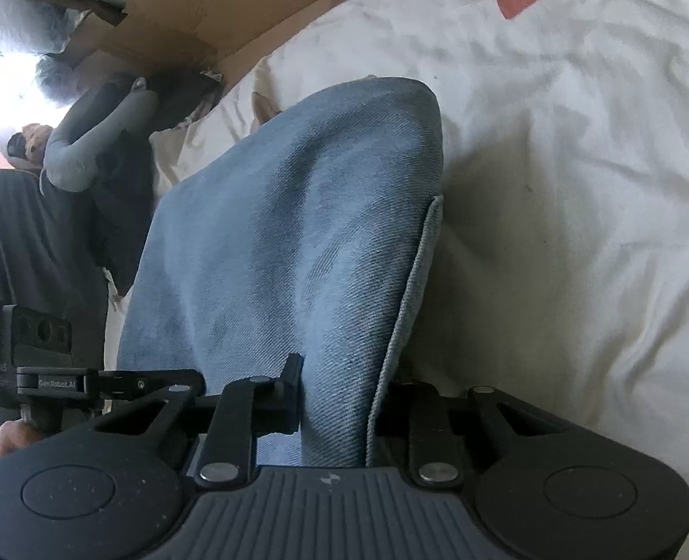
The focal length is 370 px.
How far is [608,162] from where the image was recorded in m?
0.13

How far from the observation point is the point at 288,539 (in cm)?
4.2

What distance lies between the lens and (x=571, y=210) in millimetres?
139

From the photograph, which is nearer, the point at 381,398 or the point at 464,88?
the point at 381,398

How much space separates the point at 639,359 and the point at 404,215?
0.361 feet

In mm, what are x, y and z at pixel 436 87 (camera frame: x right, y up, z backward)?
(58, 119, -203)

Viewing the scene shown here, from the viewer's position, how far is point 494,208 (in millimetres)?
166

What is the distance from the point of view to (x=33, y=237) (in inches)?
21.05

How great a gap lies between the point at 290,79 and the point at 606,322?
1.131 feet

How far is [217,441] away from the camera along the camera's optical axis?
0.06m

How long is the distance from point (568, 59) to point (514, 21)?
50mm

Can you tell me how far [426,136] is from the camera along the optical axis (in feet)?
0.40

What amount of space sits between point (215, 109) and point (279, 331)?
0.43 meters

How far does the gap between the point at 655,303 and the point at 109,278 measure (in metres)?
0.81

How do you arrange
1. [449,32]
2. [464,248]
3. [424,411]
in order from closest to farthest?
[424,411] < [464,248] < [449,32]

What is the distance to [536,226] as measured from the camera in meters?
0.15

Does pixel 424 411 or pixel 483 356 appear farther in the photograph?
pixel 483 356

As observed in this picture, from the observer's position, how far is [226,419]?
73mm

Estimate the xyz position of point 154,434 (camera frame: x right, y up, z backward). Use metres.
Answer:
(-0.039, -0.032, -0.064)

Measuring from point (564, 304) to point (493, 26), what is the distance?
0.17 metres

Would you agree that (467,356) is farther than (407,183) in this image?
Yes

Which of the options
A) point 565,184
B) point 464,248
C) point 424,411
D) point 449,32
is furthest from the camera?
point 449,32

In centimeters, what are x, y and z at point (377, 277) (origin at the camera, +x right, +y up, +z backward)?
(0.9, 0.1, -10.5)
